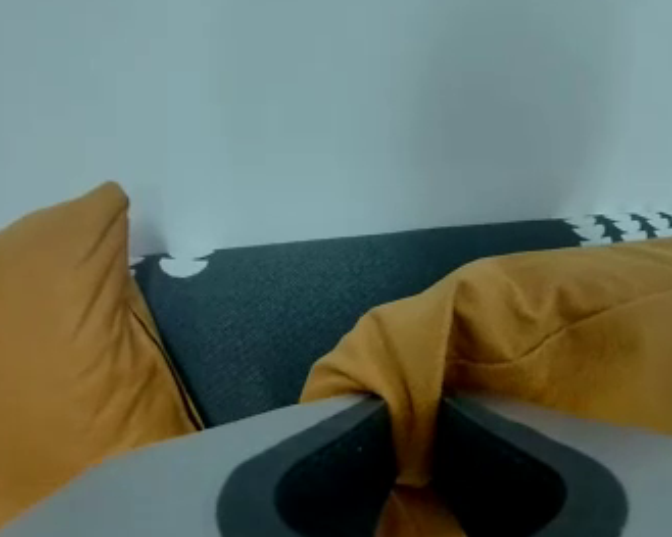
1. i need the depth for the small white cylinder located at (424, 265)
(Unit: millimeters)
Small white cylinder not visible
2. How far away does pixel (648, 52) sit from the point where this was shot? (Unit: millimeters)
159 mm
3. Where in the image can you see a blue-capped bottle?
Not in frame
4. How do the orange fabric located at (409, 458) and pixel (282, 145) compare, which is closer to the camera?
The orange fabric located at (409, 458)
